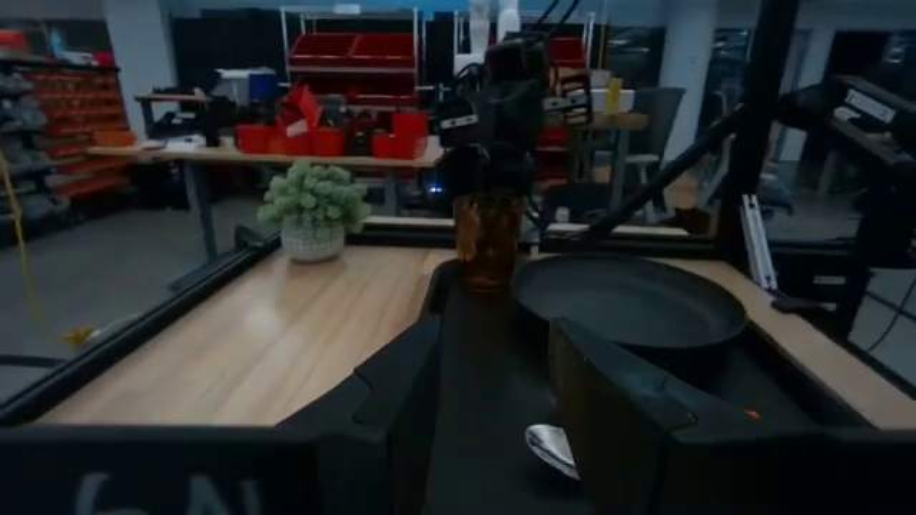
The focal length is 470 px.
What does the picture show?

A gripper's dark jaws reach over a table holding a potted plant, an amber cup, a black pan and a shiny metal utensil, with shelves and red bins in the background.

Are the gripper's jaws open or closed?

The jaws are open.

Are the gripper fingertips closer than 17 cm to the tray near (x=494, y=417)? Yes or no?

no

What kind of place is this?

It looks like a workshop or robotics lab.

